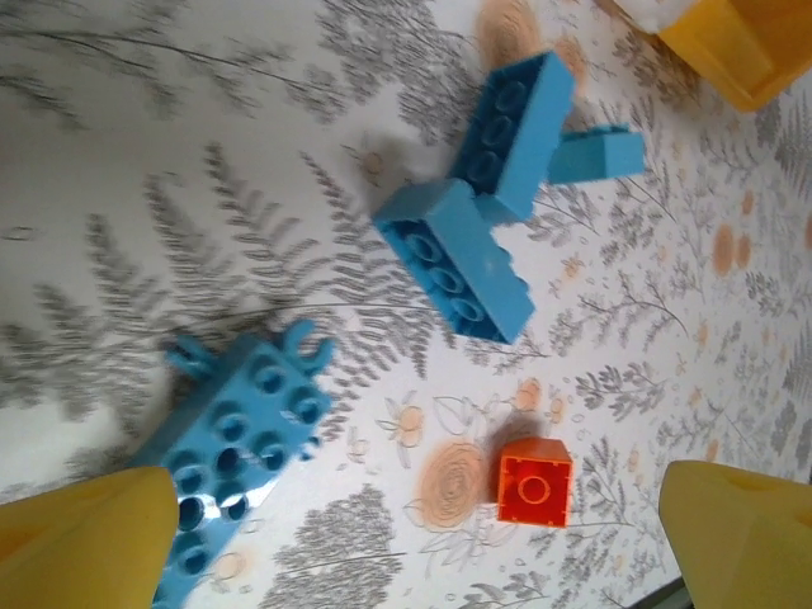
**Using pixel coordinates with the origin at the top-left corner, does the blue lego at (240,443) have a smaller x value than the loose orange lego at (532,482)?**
yes

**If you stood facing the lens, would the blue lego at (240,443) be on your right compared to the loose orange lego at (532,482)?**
yes

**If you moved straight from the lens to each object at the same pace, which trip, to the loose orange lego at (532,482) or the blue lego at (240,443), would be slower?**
the loose orange lego

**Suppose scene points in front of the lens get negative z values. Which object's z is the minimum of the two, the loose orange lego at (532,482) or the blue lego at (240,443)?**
the loose orange lego

